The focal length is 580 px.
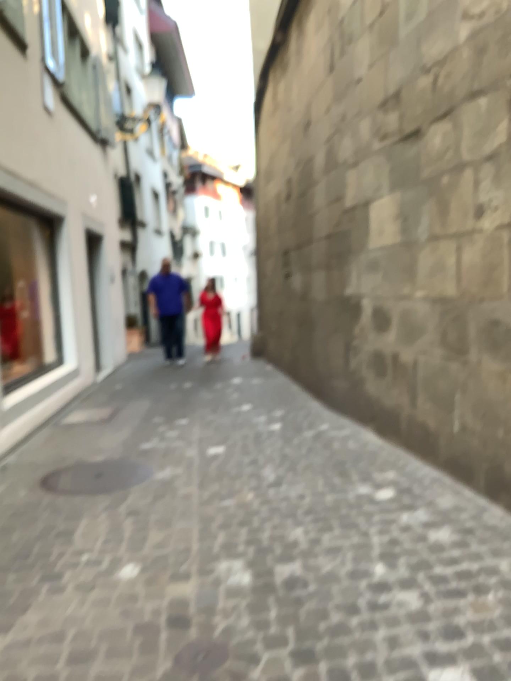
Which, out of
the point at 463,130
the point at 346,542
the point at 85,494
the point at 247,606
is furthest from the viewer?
the point at 85,494

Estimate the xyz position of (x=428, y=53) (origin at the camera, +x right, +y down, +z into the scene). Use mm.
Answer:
(1017, -1635, 3359)

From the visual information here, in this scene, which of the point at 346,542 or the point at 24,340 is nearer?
the point at 346,542

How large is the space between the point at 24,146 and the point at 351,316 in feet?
10.1

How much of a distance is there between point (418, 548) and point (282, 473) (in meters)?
1.23

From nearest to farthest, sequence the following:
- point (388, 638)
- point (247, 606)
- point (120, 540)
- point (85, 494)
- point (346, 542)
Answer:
point (388, 638) → point (247, 606) → point (346, 542) → point (120, 540) → point (85, 494)

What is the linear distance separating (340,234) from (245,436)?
6.07 ft

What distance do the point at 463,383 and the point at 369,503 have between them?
83 centimetres

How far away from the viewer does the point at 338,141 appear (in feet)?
15.9

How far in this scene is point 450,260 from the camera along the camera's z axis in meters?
3.21

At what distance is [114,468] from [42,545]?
1.14m

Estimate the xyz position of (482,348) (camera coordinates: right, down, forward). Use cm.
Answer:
(117, 8, 295)

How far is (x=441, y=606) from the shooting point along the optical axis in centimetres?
204

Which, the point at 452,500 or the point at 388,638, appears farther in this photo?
the point at 452,500

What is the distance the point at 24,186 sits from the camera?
15.3 feet

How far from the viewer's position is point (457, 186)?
10.2ft

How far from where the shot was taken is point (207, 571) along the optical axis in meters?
2.44

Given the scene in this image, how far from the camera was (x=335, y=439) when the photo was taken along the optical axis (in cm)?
422

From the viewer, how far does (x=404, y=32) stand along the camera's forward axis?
3607 mm

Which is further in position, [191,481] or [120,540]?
[191,481]

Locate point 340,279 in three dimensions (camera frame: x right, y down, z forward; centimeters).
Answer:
(72, -45, 483)

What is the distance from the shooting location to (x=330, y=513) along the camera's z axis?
292 cm

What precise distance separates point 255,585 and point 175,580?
0.34m
